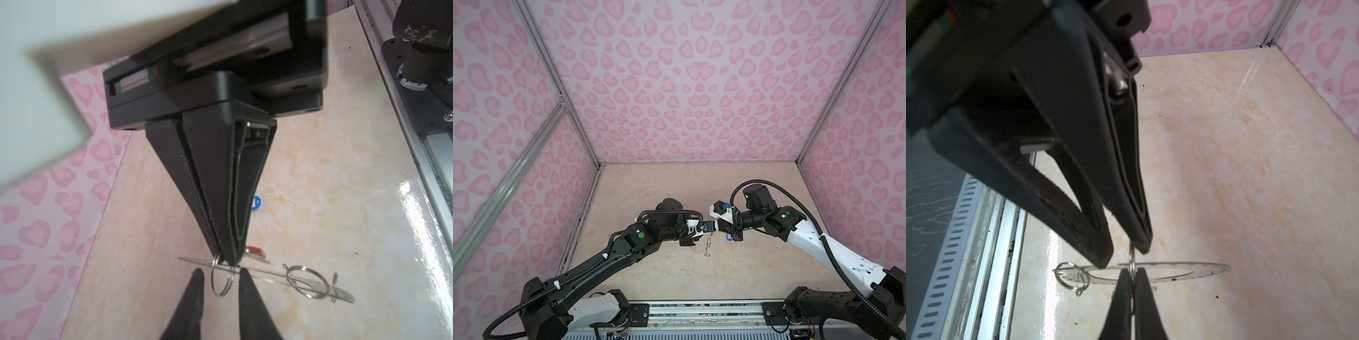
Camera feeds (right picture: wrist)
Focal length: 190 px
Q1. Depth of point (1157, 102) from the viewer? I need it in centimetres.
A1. In camera coordinates, point (1157, 102) has a depth of 48 centimetres.

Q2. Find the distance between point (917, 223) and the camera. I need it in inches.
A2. Point (917, 223) appears at a camera distance of 13 inches.

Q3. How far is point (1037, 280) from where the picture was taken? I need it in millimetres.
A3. Along the camera's viewing axis, point (1037, 280) is 292 millimetres out.

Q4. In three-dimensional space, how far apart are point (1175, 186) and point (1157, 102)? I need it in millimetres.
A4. Going straight from point (1175, 186) to point (1157, 102) covers 220 millimetres.

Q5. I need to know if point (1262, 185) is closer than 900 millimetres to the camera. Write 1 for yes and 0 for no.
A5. 1

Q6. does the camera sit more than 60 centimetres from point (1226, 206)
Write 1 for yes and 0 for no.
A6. 0

